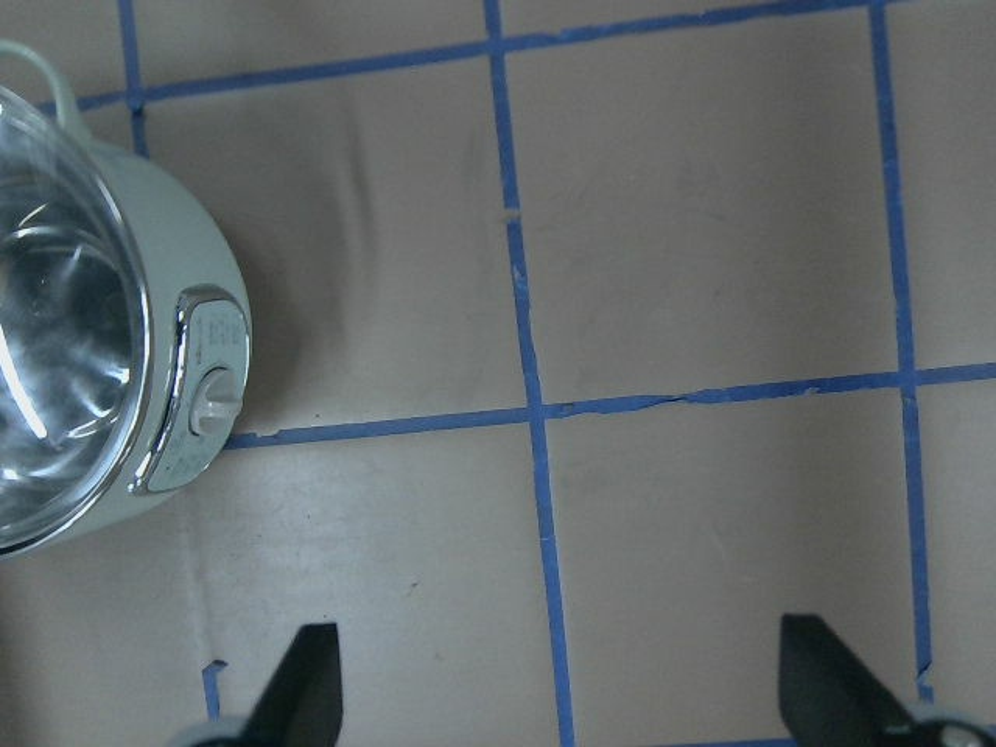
Input: Side of the lid at (73,307) with respect to the end effector: left or right?
Output: Pretty sure it's left.
Input: How far is the lid at (73,307) beyond where the jaws currently end, along the gripper axis (inches)? Round it.
Output: About 12 inches, forward only.
